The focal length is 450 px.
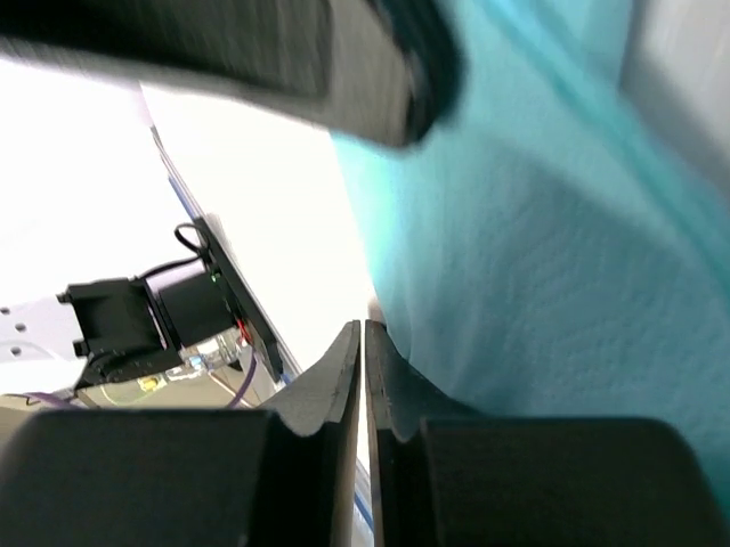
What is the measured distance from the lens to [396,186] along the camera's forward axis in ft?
0.364

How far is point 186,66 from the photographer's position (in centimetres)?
6.8

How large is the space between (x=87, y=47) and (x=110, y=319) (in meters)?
0.345

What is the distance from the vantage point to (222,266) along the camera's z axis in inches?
16.27

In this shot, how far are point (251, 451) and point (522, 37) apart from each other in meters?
0.065

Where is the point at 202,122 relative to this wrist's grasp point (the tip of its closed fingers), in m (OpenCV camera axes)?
(-0.104, -0.116, 0.131)

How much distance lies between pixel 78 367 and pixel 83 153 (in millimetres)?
368

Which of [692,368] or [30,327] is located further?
[30,327]

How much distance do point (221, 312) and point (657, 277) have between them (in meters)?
0.392

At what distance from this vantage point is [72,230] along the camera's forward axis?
622 millimetres

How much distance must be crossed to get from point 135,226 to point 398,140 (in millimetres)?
716

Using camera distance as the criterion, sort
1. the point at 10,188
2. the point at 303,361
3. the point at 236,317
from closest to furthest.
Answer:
1. the point at 303,361
2. the point at 236,317
3. the point at 10,188

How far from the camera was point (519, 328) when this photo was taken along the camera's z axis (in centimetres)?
9.4

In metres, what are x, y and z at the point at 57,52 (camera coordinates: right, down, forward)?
(-0.050, -0.036, 0.070)

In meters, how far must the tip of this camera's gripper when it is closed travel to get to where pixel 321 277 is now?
0.053

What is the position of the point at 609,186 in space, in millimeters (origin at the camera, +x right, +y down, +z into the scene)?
(36, -13, 65)

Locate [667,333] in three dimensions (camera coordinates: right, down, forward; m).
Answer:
(0.046, 0.009, 0.067)

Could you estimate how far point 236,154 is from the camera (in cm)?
23.5

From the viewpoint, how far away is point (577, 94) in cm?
6.3

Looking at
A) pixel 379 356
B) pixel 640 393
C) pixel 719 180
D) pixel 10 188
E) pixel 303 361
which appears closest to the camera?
pixel 719 180

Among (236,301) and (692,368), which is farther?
(236,301)

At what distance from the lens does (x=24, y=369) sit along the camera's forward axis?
309mm

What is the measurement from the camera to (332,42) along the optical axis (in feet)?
0.190

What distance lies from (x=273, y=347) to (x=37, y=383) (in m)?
0.175

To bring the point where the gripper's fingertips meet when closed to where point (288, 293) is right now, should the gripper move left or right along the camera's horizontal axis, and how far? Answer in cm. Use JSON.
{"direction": "left", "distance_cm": 4.4}

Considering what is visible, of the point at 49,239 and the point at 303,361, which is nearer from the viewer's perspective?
the point at 303,361

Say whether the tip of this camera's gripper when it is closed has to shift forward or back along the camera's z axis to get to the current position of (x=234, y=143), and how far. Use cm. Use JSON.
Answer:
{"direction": "forward", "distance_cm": 8.0}
